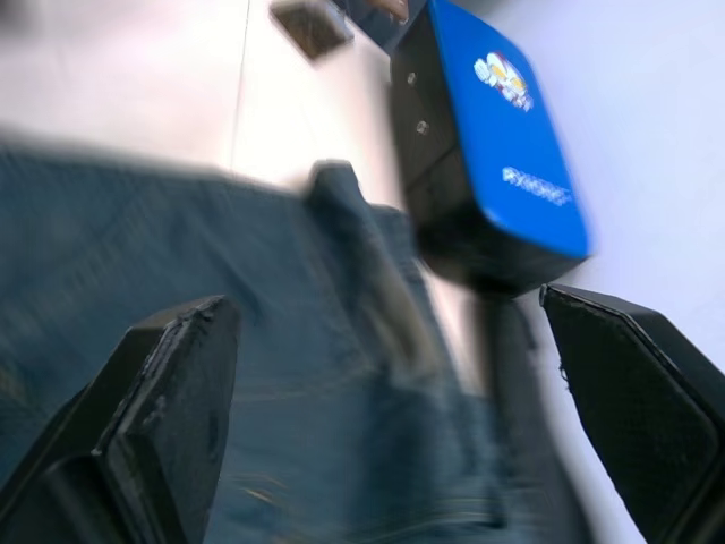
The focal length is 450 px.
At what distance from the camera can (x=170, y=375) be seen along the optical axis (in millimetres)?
65

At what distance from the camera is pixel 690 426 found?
0.06 m

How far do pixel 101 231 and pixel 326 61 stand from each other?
14.98 inches

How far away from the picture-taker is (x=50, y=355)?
0.613 ft

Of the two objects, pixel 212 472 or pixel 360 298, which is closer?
pixel 212 472

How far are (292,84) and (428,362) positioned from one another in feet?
1.05

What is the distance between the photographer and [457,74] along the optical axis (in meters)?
0.45

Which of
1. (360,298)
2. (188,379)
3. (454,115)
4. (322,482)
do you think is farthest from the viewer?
(454,115)

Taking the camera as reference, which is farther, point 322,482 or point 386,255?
point 386,255

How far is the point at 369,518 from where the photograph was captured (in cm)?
22.3

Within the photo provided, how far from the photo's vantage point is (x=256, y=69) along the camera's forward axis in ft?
1.44

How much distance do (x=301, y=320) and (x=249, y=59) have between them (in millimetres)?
307

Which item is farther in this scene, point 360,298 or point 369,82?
point 369,82

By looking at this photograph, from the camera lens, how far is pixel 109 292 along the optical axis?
21.6 cm

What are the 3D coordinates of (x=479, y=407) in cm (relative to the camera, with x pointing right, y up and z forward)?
(8.1, -9.4, 29.8)

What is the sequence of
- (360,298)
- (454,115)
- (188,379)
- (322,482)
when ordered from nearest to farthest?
(188,379) < (322,482) < (360,298) < (454,115)

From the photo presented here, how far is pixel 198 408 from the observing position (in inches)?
2.91

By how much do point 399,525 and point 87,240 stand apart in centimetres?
21.6

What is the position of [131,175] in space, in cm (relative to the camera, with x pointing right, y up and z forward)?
(-13.7, 5.6, 26.4)

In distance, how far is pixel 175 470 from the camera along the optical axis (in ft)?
0.21

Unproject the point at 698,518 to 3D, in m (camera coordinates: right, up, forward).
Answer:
(0.047, -0.035, 0.061)

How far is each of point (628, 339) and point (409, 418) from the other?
0.20 meters

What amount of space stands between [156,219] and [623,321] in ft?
0.81
